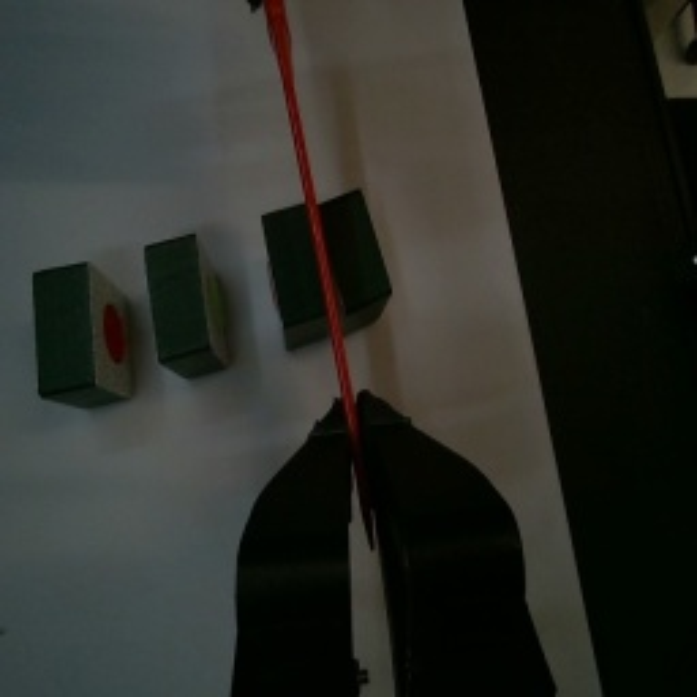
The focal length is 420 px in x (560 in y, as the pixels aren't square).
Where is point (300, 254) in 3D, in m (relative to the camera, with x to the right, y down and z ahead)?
(-0.017, -0.024, 0.143)

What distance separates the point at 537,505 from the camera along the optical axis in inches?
6.61

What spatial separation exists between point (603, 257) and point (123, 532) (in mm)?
220

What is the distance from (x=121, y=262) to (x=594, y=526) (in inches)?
8.40

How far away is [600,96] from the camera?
8.02 inches

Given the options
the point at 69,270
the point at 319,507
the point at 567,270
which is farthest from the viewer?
the point at 567,270

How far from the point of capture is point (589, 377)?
17.8cm

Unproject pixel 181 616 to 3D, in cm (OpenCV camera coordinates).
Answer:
(-6.4, 7.5, 15.6)

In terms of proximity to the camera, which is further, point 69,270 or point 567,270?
point 567,270

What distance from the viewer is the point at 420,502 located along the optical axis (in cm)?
8.1

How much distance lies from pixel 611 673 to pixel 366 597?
0.095 m

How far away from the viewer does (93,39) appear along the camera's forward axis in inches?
7.87

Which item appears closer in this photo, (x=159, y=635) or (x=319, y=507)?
(x=319, y=507)

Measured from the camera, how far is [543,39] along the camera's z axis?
210 millimetres

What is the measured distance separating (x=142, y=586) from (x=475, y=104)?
0.212 metres

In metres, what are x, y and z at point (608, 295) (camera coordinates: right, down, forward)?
(0.114, -0.018, 0.185)

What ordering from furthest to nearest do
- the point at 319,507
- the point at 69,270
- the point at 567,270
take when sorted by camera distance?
the point at 567,270 → the point at 69,270 → the point at 319,507

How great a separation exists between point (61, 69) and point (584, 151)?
25.0 cm

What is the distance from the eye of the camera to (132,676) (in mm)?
152

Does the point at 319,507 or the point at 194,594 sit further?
the point at 194,594

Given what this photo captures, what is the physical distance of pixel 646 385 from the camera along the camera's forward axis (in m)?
0.177

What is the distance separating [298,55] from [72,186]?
0.113 metres

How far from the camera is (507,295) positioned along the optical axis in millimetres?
183
